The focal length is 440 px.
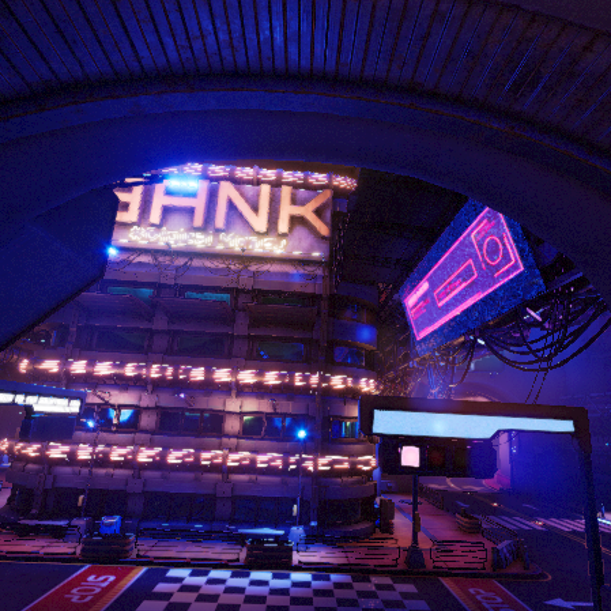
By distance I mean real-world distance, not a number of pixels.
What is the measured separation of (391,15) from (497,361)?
49317 mm

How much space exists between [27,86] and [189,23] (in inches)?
94.2

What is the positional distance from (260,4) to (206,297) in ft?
81.3

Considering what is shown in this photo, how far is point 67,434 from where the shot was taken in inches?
605

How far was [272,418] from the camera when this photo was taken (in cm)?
2717

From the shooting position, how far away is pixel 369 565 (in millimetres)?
21136

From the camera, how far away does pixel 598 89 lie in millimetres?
5299

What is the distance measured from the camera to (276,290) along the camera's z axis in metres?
28.6

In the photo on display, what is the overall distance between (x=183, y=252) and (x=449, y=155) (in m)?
22.7

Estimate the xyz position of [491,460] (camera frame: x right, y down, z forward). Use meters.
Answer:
(4.18, 3.46, 9.55)

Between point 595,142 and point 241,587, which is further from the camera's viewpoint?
point 241,587

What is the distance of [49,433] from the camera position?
1429 centimetres

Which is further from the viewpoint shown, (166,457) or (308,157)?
(166,457)

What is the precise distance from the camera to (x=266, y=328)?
27.9 m

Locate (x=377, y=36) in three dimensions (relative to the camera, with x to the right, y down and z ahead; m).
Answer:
(0.94, -3.45, 5.50)

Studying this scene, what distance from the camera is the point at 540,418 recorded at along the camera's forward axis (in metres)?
9.82

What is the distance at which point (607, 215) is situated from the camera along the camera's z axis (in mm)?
7347

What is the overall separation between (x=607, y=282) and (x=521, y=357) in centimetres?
4600

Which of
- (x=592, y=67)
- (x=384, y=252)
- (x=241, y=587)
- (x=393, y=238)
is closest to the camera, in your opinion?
(x=592, y=67)

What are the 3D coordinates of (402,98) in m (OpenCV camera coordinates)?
(1.42, -3.01, 6.24)

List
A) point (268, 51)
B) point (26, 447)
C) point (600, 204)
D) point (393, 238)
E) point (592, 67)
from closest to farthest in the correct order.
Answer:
point (592, 67), point (268, 51), point (600, 204), point (393, 238), point (26, 447)

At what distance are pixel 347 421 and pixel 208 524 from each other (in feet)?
32.4

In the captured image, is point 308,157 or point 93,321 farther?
point 93,321
